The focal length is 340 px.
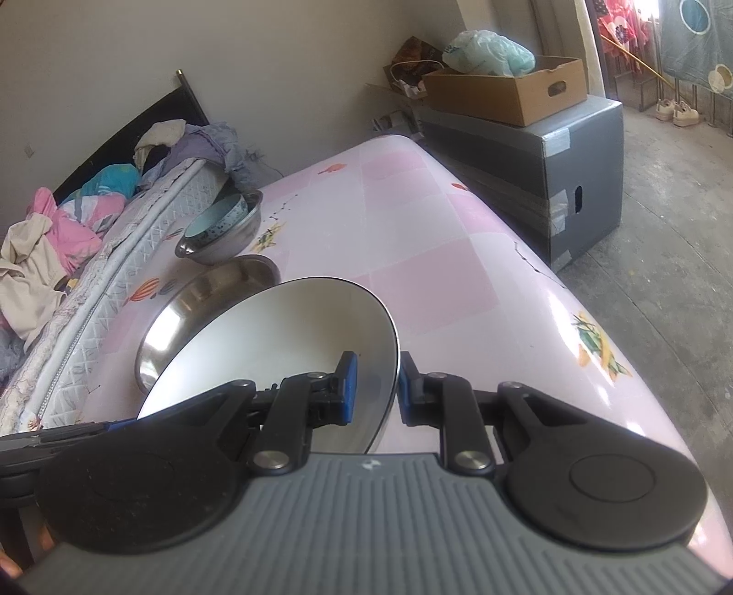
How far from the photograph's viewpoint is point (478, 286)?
0.888ft

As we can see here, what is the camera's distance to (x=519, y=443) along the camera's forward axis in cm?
6.5

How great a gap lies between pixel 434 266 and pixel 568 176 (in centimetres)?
60.0

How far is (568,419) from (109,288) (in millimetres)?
1039

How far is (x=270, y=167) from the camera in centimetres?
192.9

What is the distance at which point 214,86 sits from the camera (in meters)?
1.578

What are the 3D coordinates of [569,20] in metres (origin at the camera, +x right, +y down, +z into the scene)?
(0.689, -0.904, 0.778)

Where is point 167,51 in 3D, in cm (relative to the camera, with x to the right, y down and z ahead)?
(-117.1, -131.2, 137.5)

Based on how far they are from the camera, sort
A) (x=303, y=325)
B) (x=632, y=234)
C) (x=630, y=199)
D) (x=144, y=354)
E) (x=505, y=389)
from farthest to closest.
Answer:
(x=630, y=199), (x=632, y=234), (x=144, y=354), (x=303, y=325), (x=505, y=389)

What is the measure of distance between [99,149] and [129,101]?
15.17 inches

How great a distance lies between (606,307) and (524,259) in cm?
63.1

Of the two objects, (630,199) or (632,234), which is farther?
(630,199)

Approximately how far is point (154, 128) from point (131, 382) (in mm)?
1828

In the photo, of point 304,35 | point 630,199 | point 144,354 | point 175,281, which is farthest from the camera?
point 304,35

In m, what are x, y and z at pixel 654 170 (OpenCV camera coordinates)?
(1.176, -0.455, 1.004)

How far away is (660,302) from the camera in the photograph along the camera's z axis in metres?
0.645

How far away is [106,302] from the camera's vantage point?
28.74 inches

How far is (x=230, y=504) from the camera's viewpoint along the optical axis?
0.138 feet

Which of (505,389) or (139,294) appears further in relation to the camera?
(139,294)

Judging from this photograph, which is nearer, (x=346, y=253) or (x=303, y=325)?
(x=303, y=325)

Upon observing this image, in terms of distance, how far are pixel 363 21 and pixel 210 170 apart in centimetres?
114.8

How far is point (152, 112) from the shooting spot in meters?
1.543

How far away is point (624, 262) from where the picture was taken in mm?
781
